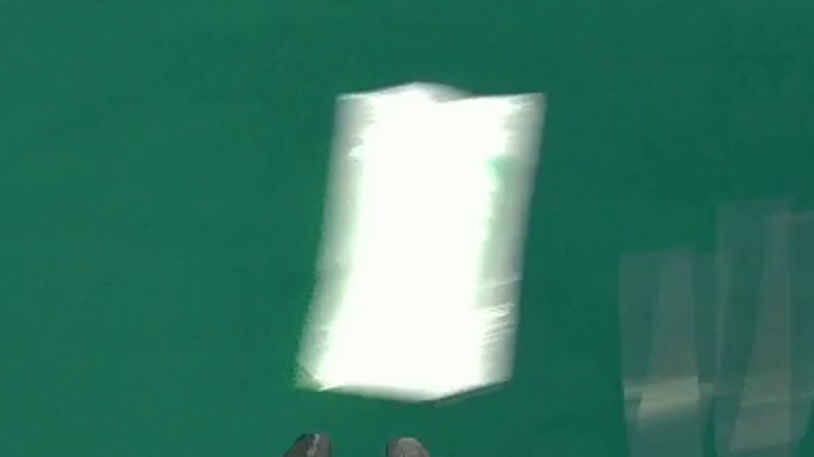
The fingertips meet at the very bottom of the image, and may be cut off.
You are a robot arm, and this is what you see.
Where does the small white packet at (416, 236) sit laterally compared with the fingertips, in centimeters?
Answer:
2.7 cm right.
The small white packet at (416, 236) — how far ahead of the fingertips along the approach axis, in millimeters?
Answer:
~175 mm.
